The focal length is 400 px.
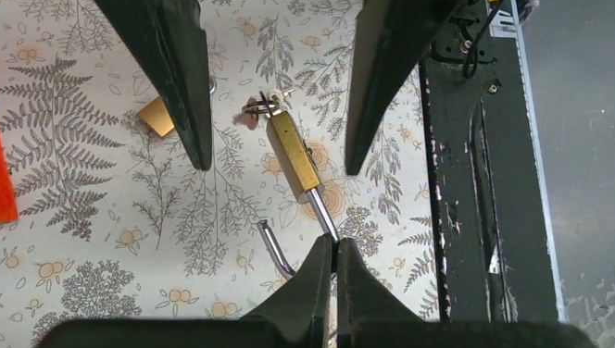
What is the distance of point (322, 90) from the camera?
0.392m

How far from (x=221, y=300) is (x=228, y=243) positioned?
1.83 inches

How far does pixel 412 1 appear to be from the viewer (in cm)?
10.4

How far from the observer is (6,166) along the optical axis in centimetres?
33.1

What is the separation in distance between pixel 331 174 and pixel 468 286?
0.554 ft

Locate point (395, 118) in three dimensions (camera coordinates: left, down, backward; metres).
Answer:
(-0.089, -0.055, -0.397)

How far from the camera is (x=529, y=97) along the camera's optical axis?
42.7 cm

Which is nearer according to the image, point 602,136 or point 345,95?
point 345,95

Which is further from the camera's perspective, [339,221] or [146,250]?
[339,221]

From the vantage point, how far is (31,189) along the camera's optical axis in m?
0.329

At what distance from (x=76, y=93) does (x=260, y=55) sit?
16.1 cm

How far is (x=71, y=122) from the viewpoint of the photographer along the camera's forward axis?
348 millimetres

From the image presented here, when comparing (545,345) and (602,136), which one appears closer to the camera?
(545,345)

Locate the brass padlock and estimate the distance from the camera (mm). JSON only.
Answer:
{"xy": [293, 153], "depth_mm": 149}

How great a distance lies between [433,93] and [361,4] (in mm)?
122

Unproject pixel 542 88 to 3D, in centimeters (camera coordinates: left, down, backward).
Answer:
(-26.7, -9.8, -43.3)

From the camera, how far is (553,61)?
1.463 feet

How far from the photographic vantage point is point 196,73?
144 millimetres
